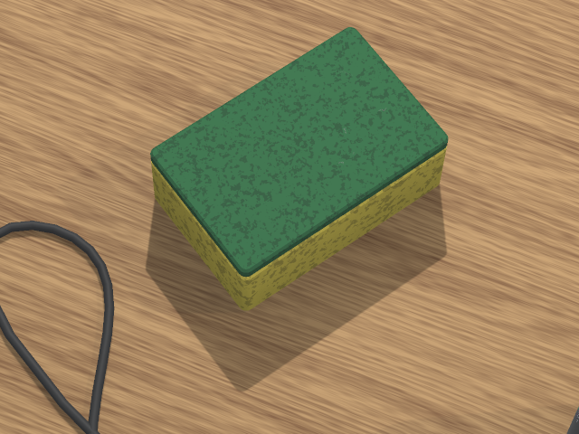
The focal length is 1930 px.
does the sponge seen at column 298, row 167 exceed 120 centimeters in distance from the camera
Yes or no? no
What's the range from the camera to the point at column 213, row 370, in centimetres? Number only. 76.7
Depth estimate for the point at column 266, row 287, please. Measure in centimetres. Number only. 76.8
Distance of the point at column 213, row 168 from the lens, in centimetres? Number only. 76.0
